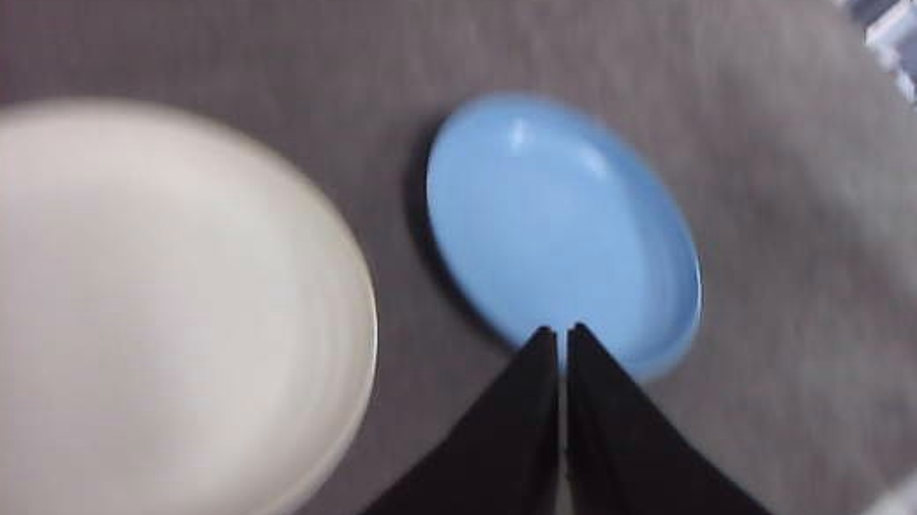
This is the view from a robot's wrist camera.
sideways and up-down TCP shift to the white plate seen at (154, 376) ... Left by 16.9 cm; down by 12.9 cm.
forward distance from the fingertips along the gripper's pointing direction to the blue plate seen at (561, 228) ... 35.1 cm.
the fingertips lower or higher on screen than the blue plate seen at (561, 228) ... Lower.
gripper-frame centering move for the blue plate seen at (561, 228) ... Left by 0.2 cm; down by 14.7 cm.
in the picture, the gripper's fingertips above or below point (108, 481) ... Above.
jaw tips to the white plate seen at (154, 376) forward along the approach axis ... 17.3 cm.
